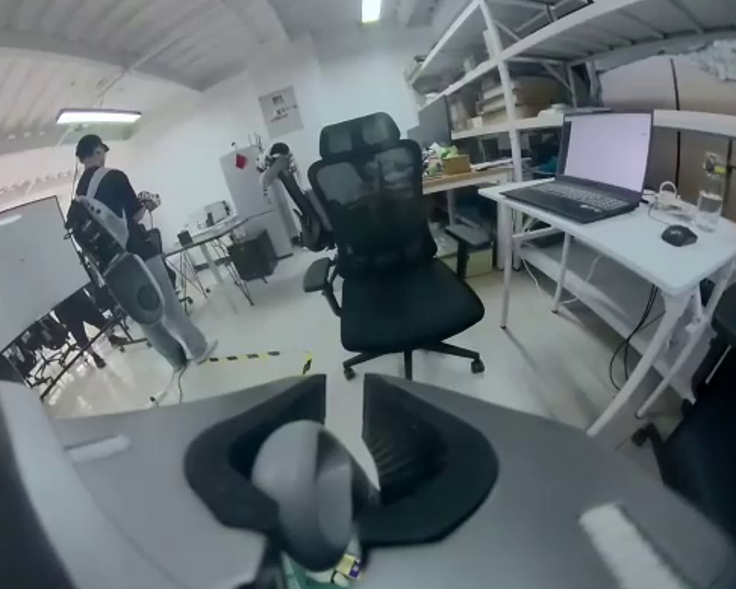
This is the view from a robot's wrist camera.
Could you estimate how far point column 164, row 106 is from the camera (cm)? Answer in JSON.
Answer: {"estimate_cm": 202.2}
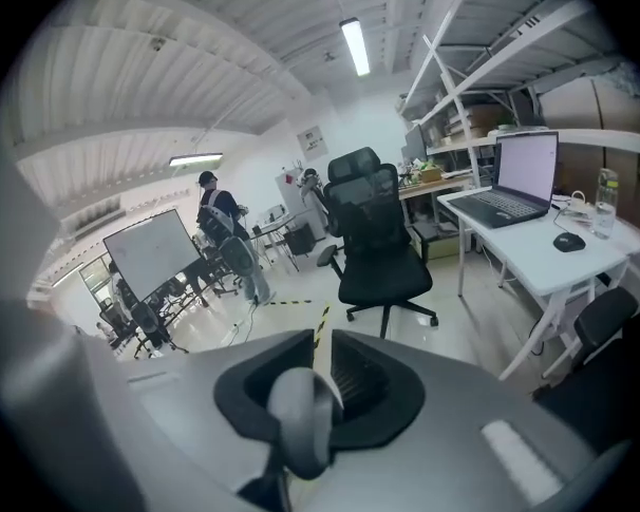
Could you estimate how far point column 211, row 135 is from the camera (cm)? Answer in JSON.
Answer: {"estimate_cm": 253.7}
